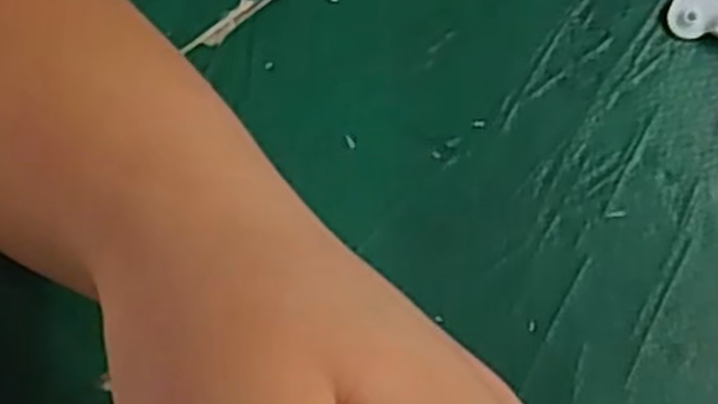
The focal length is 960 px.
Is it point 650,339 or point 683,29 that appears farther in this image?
point 683,29

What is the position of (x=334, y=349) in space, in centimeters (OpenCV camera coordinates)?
(-0.4, 2.5, 16.2)

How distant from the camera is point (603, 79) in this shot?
0.339 metres

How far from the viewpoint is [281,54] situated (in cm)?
33.7

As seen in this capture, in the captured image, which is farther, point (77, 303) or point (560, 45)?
point (560, 45)

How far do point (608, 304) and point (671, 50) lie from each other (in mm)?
96

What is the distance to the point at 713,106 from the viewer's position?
1.110ft

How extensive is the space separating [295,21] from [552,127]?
9.7cm

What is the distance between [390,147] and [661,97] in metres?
0.096

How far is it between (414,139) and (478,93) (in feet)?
0.092

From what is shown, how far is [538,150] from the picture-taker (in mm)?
329

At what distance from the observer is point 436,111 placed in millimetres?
332

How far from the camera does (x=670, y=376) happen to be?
0.307 meters

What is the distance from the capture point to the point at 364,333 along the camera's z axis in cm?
16.7

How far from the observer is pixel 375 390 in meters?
0.160

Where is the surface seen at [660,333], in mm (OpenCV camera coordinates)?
(95, 41, 311)

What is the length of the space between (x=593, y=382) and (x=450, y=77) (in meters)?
0.112

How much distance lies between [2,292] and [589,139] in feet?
0.660

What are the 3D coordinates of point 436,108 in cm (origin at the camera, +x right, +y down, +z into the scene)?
(2.7, -3.2, 33.3)

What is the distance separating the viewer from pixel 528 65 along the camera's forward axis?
338mm
